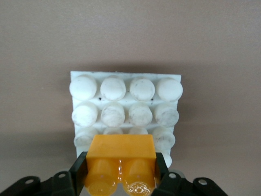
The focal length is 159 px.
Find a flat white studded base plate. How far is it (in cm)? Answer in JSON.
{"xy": [126, 110], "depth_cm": 19.7}
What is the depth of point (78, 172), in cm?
12.5
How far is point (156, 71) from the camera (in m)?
0.195
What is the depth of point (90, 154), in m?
0.139
